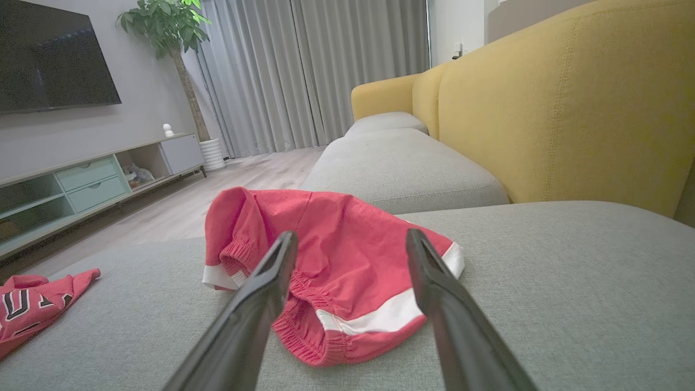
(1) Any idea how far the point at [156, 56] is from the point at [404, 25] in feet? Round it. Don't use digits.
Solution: Nine feet
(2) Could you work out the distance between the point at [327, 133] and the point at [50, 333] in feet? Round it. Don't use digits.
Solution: Twelve feet
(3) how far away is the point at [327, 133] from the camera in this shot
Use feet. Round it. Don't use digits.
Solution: Twelve feet
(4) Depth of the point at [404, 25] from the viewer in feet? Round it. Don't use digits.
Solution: Ten feet
